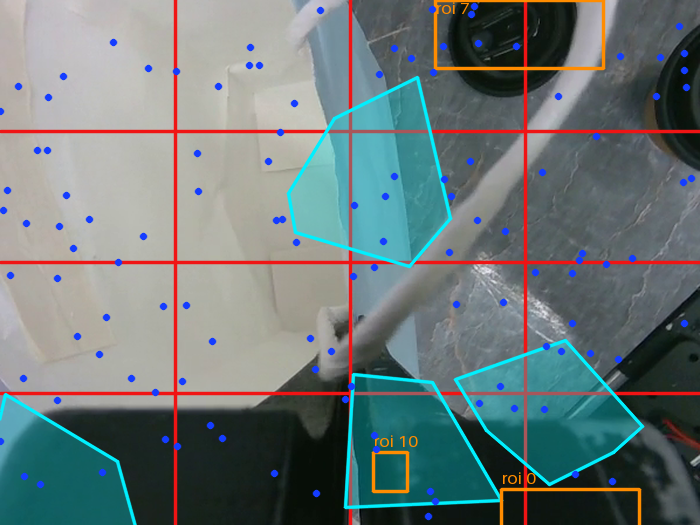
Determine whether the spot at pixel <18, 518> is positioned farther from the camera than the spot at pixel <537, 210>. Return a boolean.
false
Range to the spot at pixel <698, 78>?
22.3 cm
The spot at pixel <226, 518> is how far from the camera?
2.9 cm
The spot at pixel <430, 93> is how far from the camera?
36.3 cm
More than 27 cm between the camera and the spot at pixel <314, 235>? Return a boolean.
true
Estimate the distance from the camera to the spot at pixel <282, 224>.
36.3 cm
